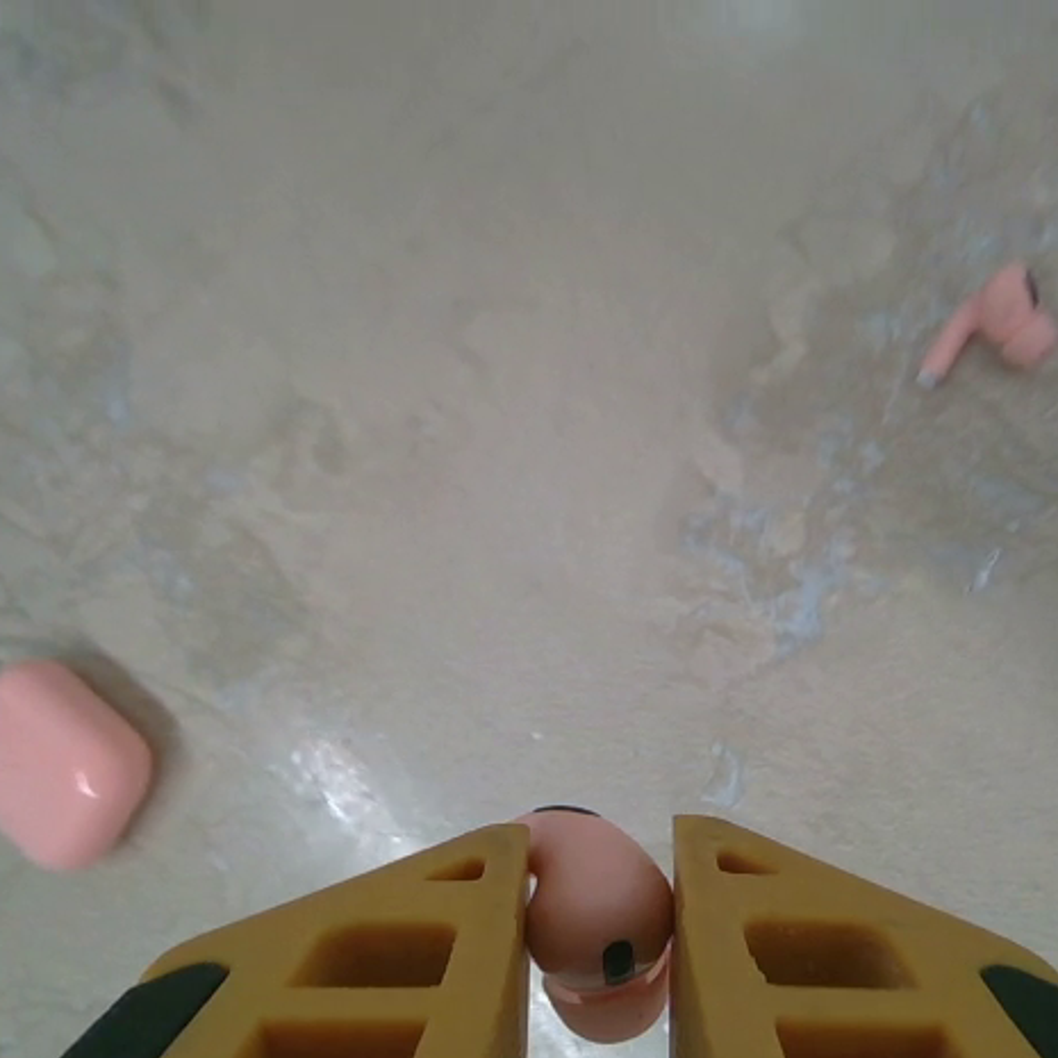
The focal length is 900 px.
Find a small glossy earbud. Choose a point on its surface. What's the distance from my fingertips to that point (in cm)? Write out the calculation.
Where the fingertips would meet: pixel (604, 863), depth ≈ 9.4 cm
Small glossy earbud: pixel (599, 911), depth ≈ 8.2 cm
Ahead = object depth - fingertip depth = 8.2 - 9.4 = -1.2 cm
Right of the fingertips ≈ -0.1 cm
Down from the fingertips ≈ 0.0 cm
Straight-line distance = sqrt(ahead^2 + right^2 + down^2) = sqrt((-1.2)^2 + (-0.1)^2 + 0.0^2) = 1.2 cm
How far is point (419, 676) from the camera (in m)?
0.242
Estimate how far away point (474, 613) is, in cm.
24.0
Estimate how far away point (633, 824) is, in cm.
22.0
